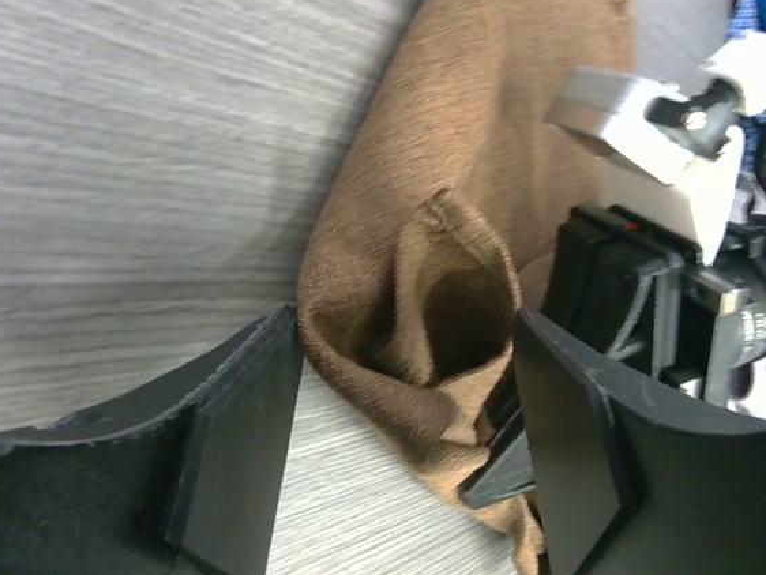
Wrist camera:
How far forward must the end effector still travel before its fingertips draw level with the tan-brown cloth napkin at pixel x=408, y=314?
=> Around 0.011 m to go.
